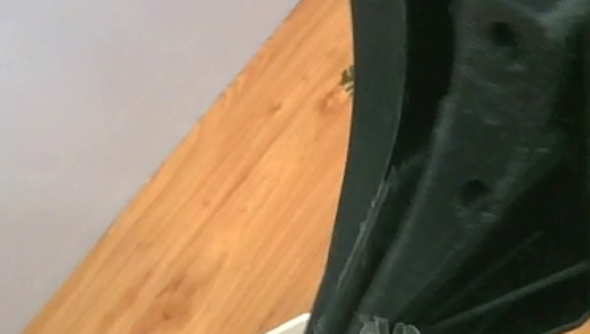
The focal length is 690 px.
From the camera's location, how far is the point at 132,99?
836 mm

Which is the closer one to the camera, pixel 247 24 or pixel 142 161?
pixel 142 161

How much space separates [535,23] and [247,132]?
2.534 ft

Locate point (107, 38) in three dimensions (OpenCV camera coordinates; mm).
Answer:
(-195, -133, 788)

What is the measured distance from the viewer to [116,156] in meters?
0.84

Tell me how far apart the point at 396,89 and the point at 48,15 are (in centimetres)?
65.8

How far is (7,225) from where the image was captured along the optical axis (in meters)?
0.76

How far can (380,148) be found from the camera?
150 mm

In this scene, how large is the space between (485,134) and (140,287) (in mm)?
710

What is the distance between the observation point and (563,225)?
144mm

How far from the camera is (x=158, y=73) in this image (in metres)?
0.85

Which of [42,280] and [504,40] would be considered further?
[42,280]

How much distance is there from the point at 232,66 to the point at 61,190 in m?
0.27

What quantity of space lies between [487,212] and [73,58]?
699 millimetres

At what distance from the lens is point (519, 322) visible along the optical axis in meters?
0.17

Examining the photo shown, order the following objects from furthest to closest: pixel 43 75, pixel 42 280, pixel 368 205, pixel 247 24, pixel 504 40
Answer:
pixel 247 24, pixel 42 280, pixel 43 75, pixel 368 205, pixel 504 40

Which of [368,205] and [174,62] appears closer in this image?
[368,205]

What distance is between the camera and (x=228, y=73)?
93.5 centimetres

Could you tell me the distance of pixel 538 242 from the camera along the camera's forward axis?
5.93 inches

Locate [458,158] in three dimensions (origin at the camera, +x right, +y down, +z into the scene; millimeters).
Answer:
(32, -2, 131)

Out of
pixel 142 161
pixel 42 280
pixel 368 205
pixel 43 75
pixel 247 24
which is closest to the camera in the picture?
pixel 368 205

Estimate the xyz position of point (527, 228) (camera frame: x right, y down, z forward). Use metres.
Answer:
(0.051, 0.013, 0.146)

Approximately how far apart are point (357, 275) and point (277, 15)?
84.5cm
